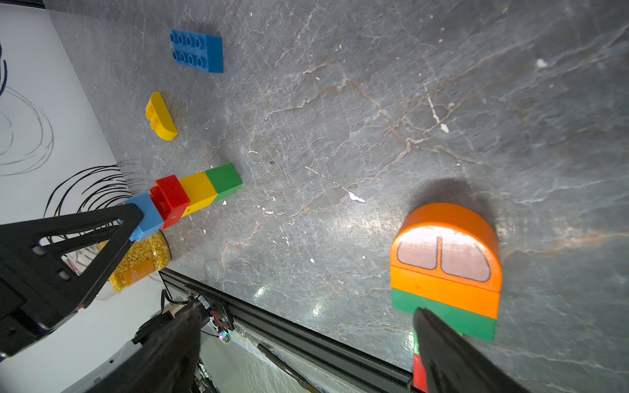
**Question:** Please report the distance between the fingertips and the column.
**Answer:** 0.195 metres

